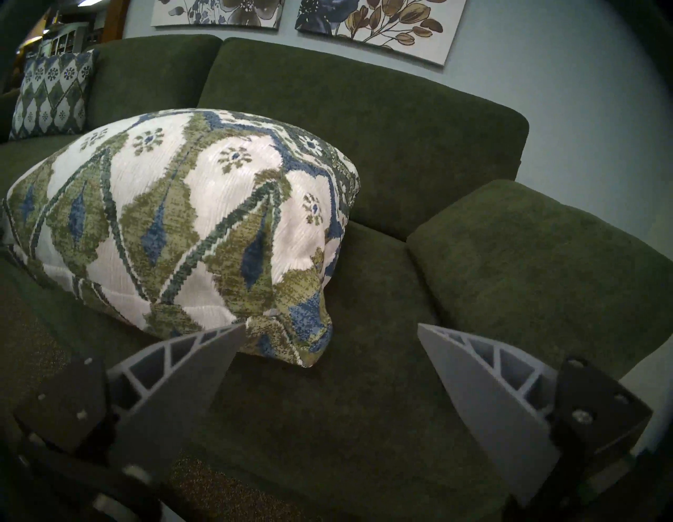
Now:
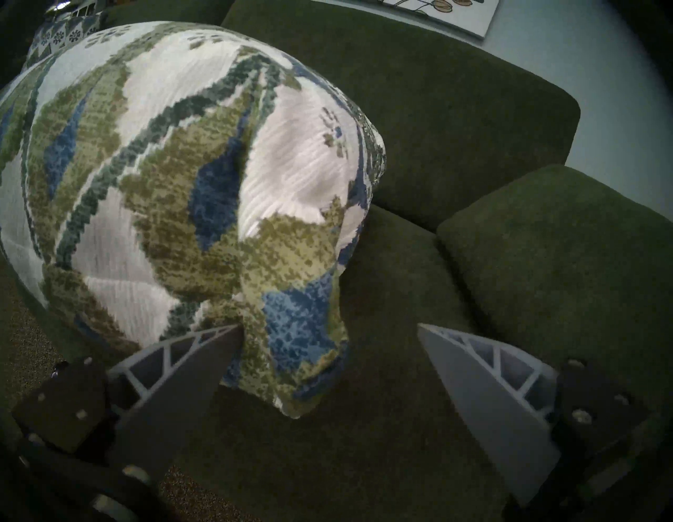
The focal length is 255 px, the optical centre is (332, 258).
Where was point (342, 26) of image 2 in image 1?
[318, 71]
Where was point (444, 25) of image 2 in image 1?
[407, 57]
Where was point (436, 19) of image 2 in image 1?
[400, 52]
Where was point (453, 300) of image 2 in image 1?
[417, 295]
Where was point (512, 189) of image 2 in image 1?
[461, 204]
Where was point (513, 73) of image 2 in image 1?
[464, 103]
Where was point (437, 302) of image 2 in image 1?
[403, 297]
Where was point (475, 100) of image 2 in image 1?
[432, 131]
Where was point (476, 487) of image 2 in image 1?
[437, 425]
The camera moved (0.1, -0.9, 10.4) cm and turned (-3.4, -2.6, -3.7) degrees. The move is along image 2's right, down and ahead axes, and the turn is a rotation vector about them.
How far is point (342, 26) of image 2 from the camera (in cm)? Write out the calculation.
Same point in image 1: (318, 71)
Lens distortion: too large to triangulate
Depth by eye ≈ 53.5 cm
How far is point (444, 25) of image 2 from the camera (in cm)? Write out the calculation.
Same point in image 1: (407, 57)
Lens distortion: too large to triangulate
Depth by eye ≈ 70.2 cm
